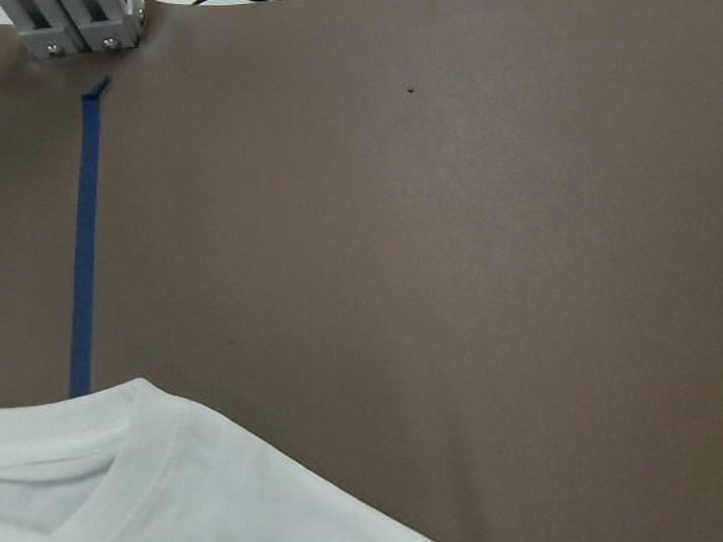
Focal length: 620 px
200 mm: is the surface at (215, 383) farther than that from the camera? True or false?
True

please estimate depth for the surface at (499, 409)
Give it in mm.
~296 mm

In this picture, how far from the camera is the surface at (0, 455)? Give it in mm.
~292 mm

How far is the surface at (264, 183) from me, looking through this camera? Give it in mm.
~341 mm

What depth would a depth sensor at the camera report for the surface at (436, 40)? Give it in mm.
~372 mm

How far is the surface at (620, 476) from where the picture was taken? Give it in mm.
~285 mm

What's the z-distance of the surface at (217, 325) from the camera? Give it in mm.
~313 mm

